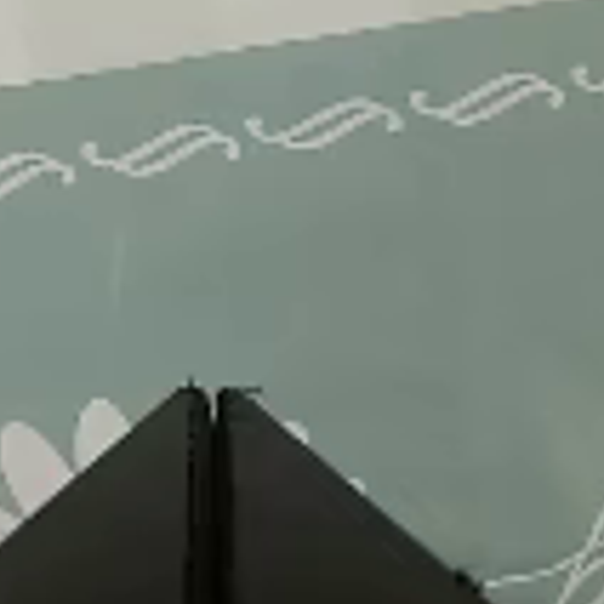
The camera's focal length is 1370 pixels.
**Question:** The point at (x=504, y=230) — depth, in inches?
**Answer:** approx. 11.8in

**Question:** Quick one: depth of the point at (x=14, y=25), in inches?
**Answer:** approx. 10.7in

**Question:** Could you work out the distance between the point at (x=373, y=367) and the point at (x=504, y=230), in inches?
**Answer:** approx. 1.6in

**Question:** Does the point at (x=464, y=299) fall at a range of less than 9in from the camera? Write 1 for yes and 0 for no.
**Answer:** 0

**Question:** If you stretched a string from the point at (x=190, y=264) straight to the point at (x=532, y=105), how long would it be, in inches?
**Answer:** approx. 3.2in

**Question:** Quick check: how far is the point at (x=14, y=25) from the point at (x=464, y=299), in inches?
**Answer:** approx. 4.4in

